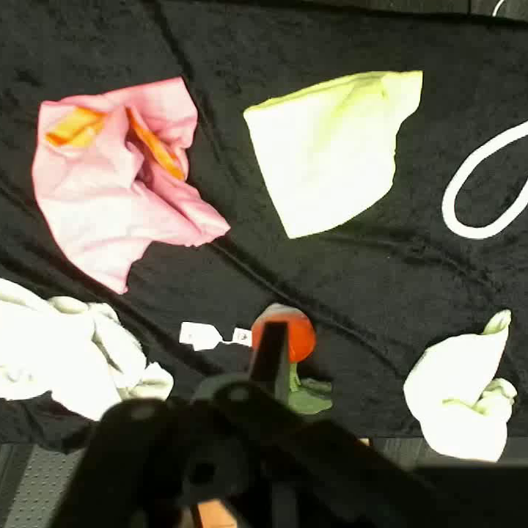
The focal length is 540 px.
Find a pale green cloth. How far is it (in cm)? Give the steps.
Position in the image: (463, 388)
Edges: (403, 392), (511, 385)
Size in the image = sqrt((511 - 403)^2 + (392 - 385)^2) = 108 px
Physical size ≈ 16.2 cm
Distance from the camera = focal length * physical size / size in the image = 540 * 16.2 / 108 = 81.0 cm
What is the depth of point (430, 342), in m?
0.77
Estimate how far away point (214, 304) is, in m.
0.71
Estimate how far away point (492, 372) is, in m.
0.78
